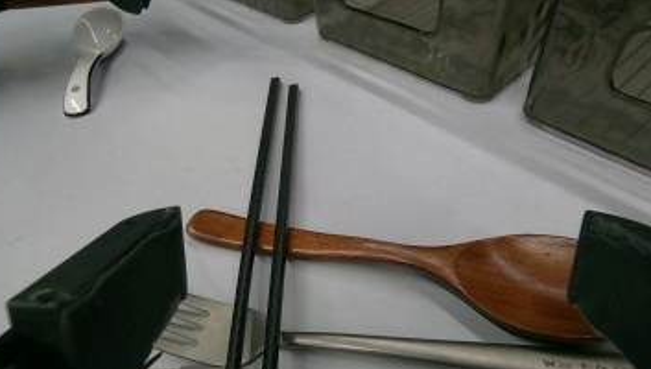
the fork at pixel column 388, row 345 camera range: 13.4 centimetres
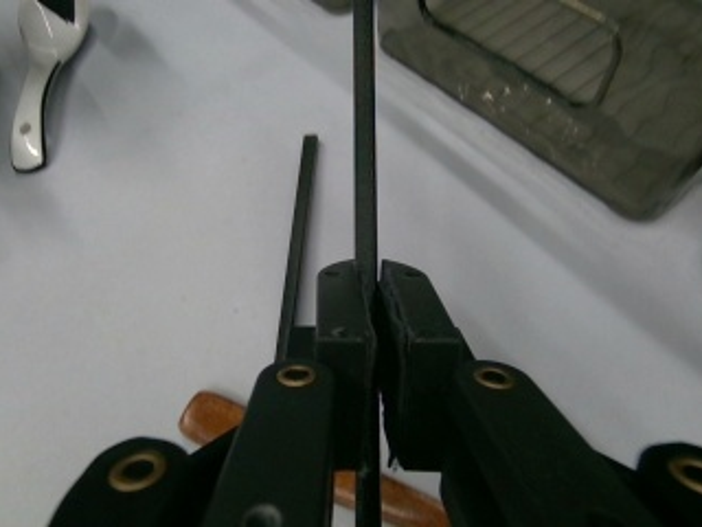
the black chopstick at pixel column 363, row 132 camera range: 11.0 centimetres
